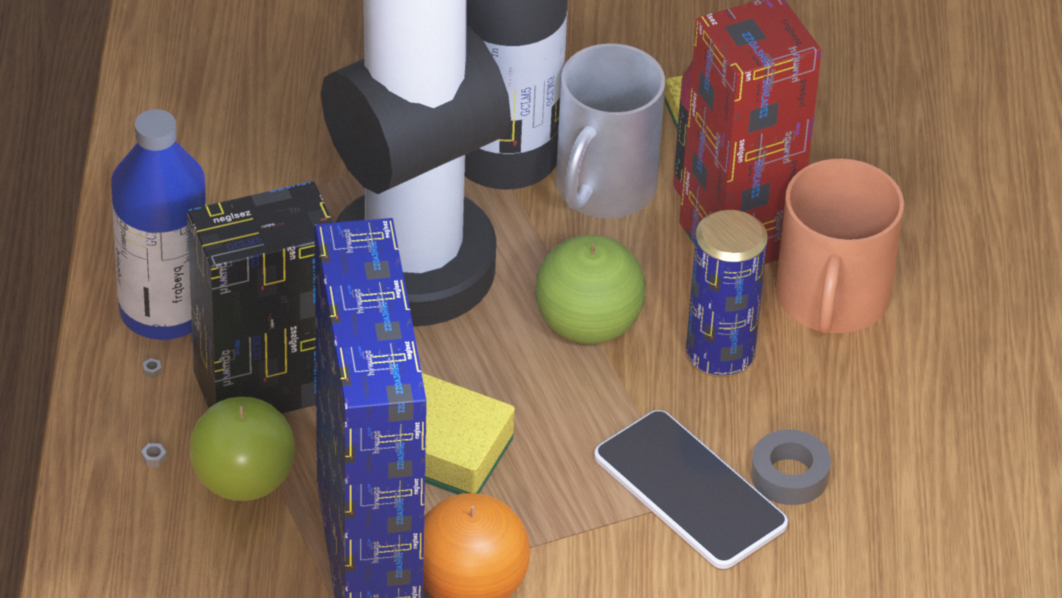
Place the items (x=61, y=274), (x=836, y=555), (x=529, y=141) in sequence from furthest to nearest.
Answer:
1. (x=61, y=274)
2. (x=529, y=141)
3. (x=836, y=555)

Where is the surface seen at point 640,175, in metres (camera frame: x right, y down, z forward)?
(0.086, -0.097, 3.165)

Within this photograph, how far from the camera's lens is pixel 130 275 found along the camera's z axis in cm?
304.0

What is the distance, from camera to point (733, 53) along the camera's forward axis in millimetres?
3001

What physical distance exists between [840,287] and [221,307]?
0.482 m

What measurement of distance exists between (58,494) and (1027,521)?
714mm

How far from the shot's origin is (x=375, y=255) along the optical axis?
9.078 feet

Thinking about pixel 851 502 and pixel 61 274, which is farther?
pixel 61 274

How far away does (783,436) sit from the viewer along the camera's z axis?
9.873 ft

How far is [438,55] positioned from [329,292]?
0.879ft

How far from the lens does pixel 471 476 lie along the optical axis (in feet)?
9.717

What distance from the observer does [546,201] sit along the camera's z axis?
319.8cm

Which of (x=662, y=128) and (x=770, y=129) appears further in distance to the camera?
(x=662, y=128)

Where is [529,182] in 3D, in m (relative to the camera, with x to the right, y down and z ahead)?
(-0.001, -0.092, 3.205)

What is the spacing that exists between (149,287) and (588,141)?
1.170 feet

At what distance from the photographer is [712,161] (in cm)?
308.1

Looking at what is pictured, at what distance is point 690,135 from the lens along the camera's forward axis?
122.35 inches
